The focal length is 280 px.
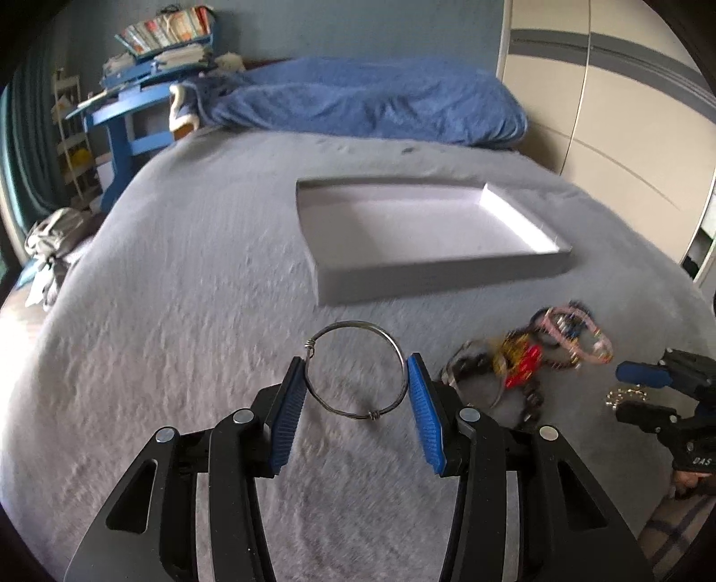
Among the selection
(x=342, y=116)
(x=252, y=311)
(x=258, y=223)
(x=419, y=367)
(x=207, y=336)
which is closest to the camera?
(x=419, y=367)

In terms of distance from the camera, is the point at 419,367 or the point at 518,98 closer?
the point at 419,367

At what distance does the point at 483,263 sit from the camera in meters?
0.217

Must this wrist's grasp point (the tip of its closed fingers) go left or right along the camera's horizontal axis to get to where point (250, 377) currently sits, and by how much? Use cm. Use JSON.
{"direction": "left", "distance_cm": 6.8}

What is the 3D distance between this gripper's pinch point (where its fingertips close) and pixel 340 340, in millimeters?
60

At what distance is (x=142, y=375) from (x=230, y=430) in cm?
13.8

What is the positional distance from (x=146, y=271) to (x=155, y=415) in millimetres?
161

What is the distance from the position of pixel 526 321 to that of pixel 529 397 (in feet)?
0.278

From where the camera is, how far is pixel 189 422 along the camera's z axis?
13.0 centimetres

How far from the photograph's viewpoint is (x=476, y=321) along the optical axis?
0.686 feet

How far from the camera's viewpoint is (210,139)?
0.614 m

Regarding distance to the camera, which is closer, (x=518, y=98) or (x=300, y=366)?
(x=300, y=366)

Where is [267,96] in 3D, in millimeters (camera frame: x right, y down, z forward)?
(-319, -699, 744)

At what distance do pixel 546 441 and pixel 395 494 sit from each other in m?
0.087

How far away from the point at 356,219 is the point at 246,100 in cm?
81.1

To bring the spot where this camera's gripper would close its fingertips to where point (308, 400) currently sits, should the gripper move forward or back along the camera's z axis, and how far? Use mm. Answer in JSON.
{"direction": "forward", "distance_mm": 22}

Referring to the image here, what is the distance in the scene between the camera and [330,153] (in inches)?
21.68

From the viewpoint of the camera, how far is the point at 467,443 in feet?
0.223

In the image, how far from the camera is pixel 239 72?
868 millimetres

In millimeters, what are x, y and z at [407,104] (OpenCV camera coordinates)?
(187, -729, 855)

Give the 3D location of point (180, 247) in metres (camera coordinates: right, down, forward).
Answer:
(-0.194, -0.053, 0.252)

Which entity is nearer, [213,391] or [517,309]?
[213,391]

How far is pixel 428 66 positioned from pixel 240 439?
141.2cm

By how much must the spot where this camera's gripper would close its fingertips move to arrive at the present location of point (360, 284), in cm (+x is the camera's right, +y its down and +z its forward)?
(0.2, -4.3, 6.9)

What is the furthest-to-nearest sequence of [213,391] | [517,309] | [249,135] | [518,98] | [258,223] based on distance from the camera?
[518,98] > [249,135] > [258,223] > [517,309] > [213,391]

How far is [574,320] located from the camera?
21.2 centimetres

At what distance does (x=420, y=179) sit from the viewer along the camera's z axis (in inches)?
13.96
